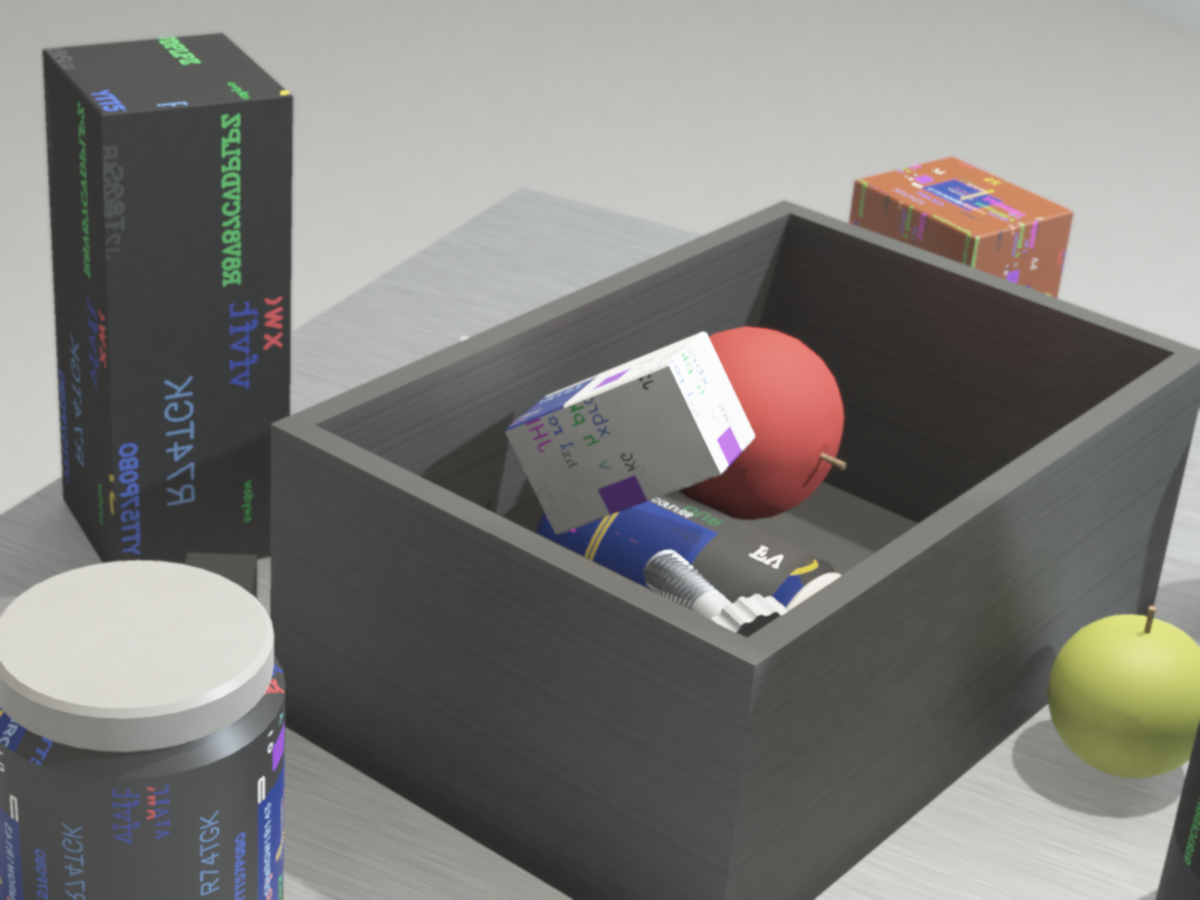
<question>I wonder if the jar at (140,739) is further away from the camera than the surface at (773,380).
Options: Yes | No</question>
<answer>No</answer>
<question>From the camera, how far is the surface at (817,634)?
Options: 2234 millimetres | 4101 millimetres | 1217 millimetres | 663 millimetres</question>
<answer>663 millimetres</answer>
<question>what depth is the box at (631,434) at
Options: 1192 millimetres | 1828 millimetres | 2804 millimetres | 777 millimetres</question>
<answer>777 millimetres</answer>
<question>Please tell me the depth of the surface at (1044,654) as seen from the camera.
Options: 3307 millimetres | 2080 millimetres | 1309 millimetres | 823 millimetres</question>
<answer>823 millimetres</answer>
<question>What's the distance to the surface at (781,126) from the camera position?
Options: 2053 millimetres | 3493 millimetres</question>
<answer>3493 millimetres</answer>
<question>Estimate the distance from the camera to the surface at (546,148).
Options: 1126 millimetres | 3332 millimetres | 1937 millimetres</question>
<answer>3332 millimetres</answer>
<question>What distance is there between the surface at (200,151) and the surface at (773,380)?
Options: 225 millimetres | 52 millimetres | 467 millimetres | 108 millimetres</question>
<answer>225 millimetres</answer>
